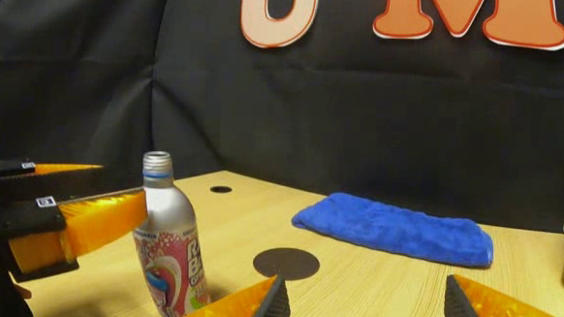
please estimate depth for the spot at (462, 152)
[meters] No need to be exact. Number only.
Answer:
0.52
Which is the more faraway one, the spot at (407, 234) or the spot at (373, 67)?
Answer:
spot at (373, 67)
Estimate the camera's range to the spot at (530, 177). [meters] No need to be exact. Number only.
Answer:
0.44
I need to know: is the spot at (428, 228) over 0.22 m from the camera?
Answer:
yes
